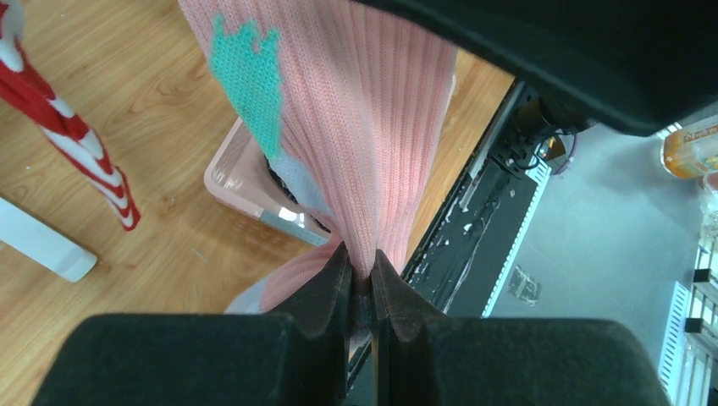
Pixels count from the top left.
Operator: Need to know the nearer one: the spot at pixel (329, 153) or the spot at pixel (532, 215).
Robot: The spot at pixel (329, 153) is in front.
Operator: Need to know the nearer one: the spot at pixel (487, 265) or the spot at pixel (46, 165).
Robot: The spot at pixel (46, 165) is in front.
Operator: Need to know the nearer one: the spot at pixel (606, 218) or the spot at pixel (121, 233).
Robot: The spot at pixel (121, 233) is in front.
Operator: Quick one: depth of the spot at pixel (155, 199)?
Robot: Approximately 15.6 inches.
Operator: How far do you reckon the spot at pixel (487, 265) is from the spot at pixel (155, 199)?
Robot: About 17.3 inches.
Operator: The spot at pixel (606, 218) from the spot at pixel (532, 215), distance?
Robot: I'd say 7.0 inches.
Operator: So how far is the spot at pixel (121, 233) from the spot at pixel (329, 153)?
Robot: 14.8 inches
